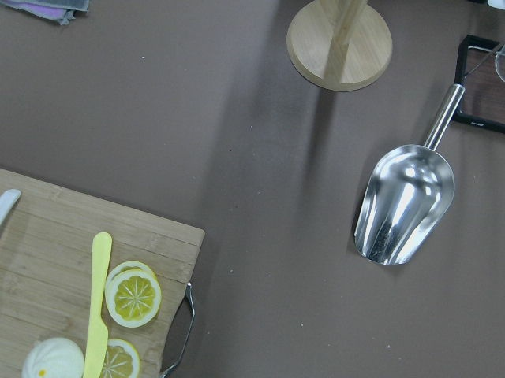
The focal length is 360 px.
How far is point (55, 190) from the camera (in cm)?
44.1
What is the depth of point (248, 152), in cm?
48.0
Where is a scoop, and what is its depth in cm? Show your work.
Pixel: (409, 193)
Edges: (386, 153), (452, 197)
Span in pixels = √((452 − 386)² + (197 − 153)²) = 79 px
Actual span ≈ 9.3 cm
Distance = focal length × actual span ÷ span in pixels = 360 × 9.3 ÷ 79 = 42.4 cm
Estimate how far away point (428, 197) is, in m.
0.441
